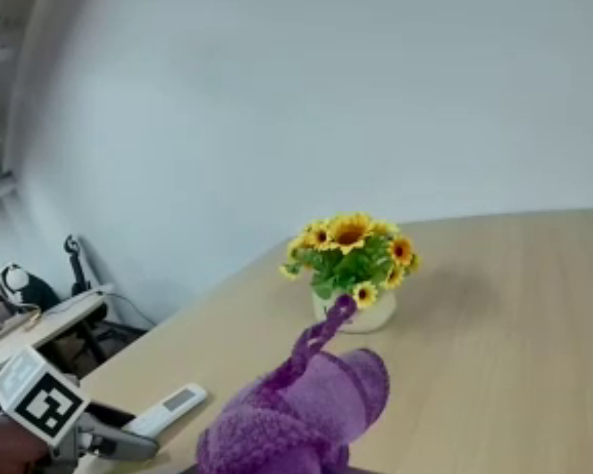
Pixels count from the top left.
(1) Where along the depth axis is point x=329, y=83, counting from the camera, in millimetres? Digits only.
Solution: 884
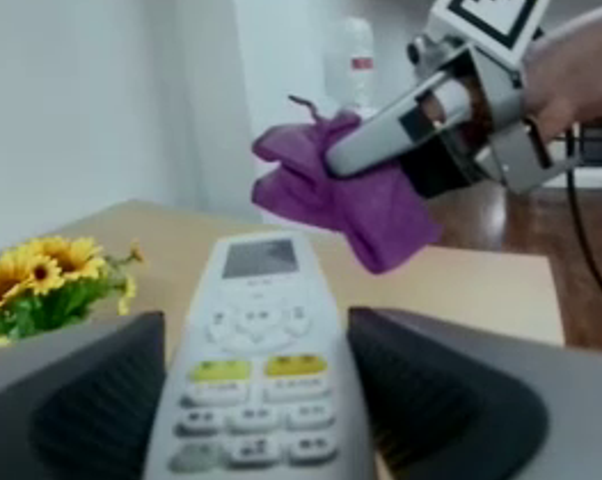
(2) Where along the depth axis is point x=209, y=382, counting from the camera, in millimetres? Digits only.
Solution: 107
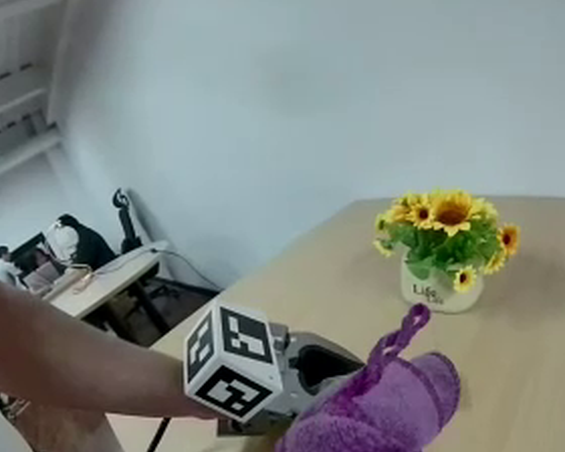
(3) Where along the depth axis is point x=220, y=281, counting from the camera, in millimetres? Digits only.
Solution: 2278
